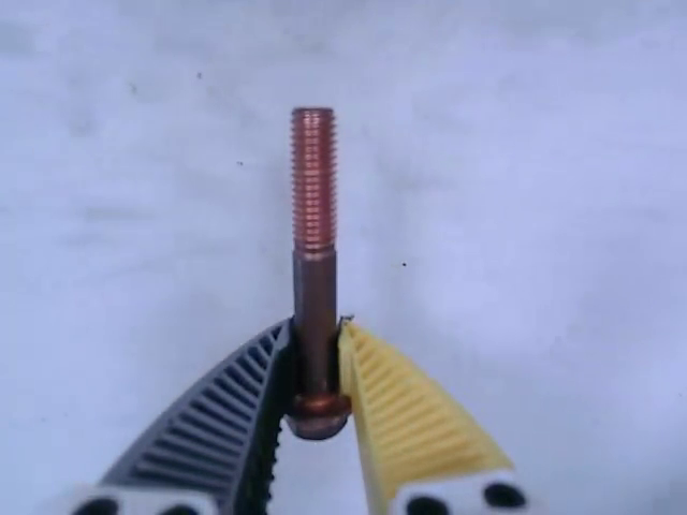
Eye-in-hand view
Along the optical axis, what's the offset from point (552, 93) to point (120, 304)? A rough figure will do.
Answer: Approx. 4 centimeters.
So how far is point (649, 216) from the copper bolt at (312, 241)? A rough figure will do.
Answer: Approx. 11 centimeters.
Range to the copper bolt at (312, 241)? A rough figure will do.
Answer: Approx. 12 centimeters.
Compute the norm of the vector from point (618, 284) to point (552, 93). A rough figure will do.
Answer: Approx. 7 centimeters.
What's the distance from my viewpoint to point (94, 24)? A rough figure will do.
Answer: Approx. 14 centimeters.
